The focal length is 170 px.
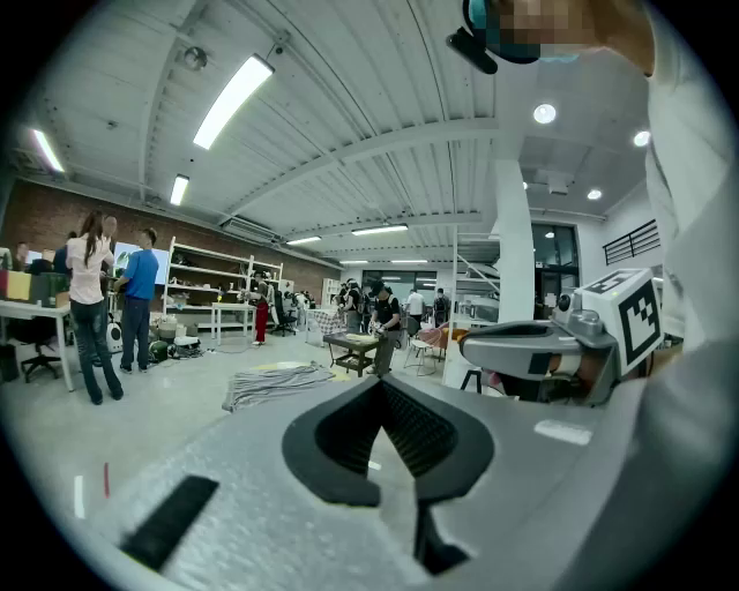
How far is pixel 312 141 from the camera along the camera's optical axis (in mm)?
1547

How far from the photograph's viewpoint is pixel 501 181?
124.8 centimetres

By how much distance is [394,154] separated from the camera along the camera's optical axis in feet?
5.920

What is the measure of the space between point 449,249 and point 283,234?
490.9 cm

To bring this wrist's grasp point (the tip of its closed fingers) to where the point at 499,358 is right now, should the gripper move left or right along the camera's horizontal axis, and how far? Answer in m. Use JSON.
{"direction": "right", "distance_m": 0.090}

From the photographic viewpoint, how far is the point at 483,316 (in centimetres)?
153.4

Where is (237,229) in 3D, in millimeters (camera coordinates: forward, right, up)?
(3558, -3514, 1497)

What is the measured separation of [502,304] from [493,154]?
62.44 inches

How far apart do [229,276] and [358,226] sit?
3621 mm

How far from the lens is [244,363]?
7.136ft

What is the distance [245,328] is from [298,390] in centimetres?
409.2

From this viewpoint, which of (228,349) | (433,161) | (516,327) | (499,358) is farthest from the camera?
(228,349)

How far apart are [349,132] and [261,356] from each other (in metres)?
3.537

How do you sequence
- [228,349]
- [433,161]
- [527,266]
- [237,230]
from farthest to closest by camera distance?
[237,230]
[228,349]
[433,161]
[527,266]

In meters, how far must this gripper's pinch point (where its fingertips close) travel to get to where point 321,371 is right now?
0.949

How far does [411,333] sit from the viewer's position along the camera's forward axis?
154.82 inches

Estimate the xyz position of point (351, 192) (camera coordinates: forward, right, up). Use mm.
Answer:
(2686, -417, 1625)

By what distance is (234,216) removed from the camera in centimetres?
332.5

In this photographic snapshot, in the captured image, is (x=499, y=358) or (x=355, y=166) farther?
(x=355, y=166)

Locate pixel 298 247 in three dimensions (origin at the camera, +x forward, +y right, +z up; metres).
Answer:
(5.130, -2.464, 1.291)

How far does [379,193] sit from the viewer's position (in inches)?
105.22

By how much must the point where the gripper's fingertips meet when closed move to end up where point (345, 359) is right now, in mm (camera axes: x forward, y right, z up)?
(2111, -420, -916)

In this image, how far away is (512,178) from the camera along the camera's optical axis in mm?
1185

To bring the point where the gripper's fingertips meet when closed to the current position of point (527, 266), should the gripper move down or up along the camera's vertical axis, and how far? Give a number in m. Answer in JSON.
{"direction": "up", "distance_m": 0.231}

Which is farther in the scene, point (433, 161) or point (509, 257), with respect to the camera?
point (433, 161)

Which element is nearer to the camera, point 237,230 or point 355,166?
point 355,166

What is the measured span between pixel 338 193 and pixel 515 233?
2.661 m
